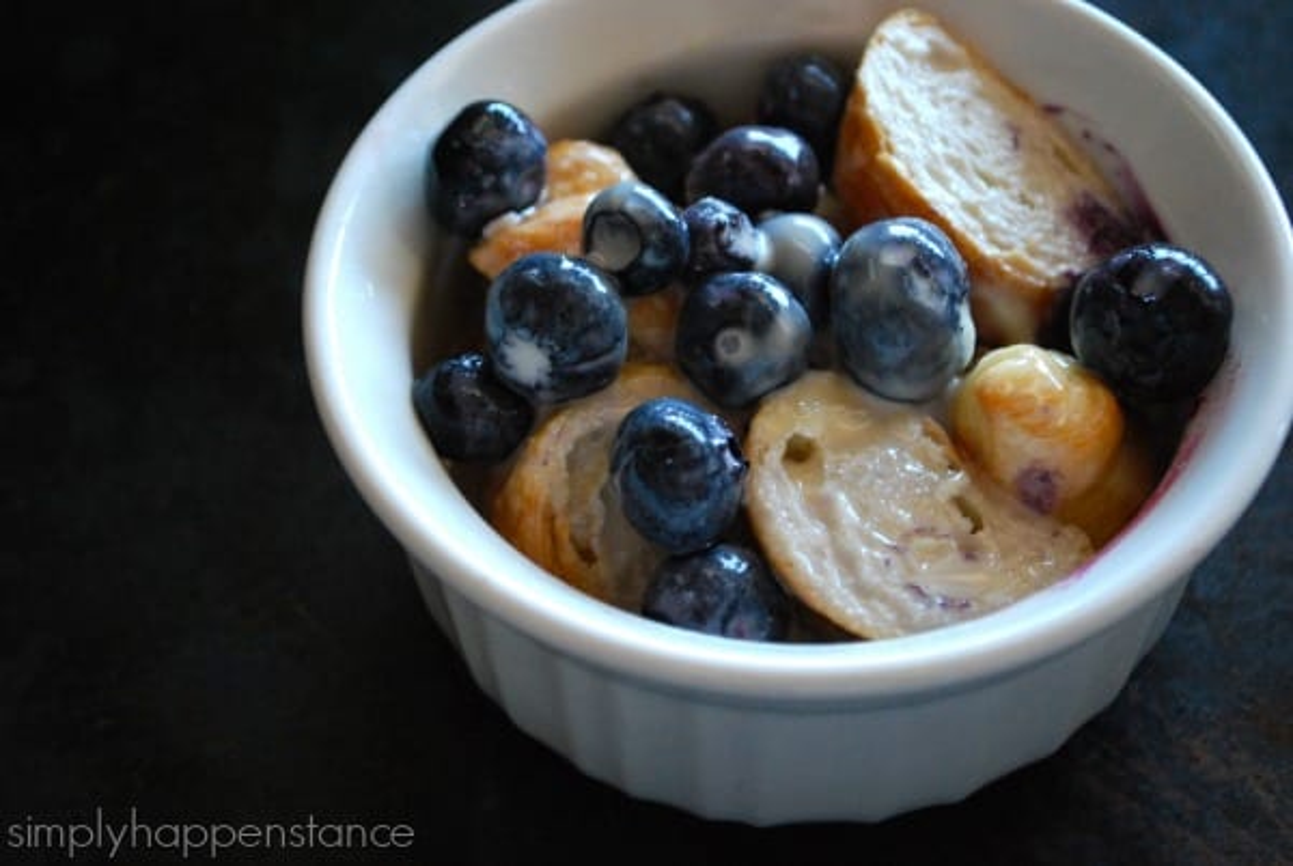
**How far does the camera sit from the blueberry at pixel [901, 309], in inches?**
about 8.8 inches

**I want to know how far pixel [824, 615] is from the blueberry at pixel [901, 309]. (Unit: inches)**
about 1.1 inches

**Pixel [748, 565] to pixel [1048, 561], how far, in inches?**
about 1.1 inches

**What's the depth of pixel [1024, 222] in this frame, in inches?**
about 9.7 inches

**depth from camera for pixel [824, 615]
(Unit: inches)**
about 8.6 inches

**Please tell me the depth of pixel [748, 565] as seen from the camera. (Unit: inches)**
about 8.6 inches

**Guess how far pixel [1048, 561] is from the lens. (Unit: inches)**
about 8.8 inches

